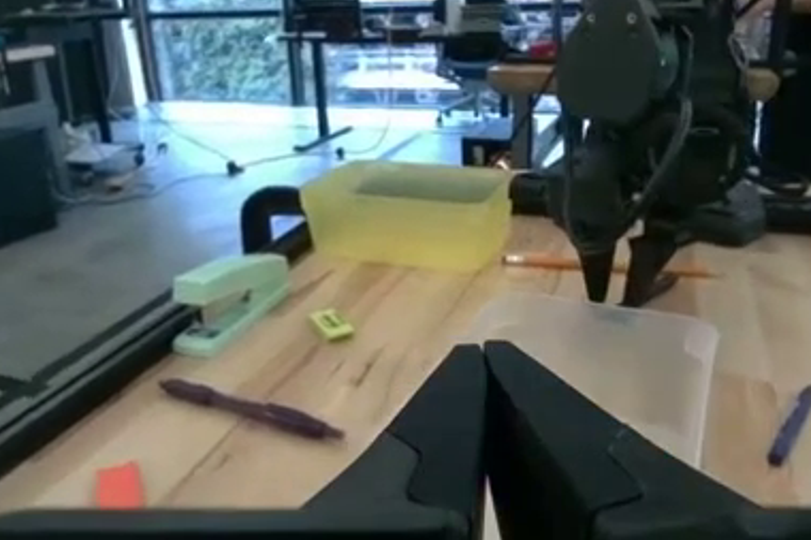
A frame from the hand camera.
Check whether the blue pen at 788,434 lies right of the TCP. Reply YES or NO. YES
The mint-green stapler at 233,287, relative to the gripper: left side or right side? left
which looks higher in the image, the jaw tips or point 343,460 the jaw tips
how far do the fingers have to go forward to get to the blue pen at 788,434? around 22.7 centimetres
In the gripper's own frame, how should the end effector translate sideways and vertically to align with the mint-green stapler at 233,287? 14.6 centimetres left, 14.5 centimetres down
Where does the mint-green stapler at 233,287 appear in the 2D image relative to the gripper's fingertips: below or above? above
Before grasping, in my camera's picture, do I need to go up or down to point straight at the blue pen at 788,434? down
